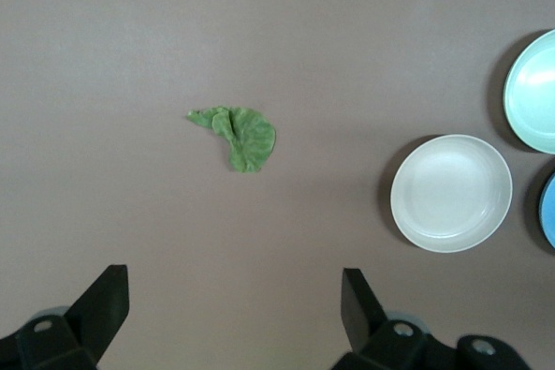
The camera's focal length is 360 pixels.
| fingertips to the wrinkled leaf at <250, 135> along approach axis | 42.9 centimetres |
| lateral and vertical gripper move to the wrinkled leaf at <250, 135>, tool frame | 0.4 centimetres left, 4.7 centimetres up |
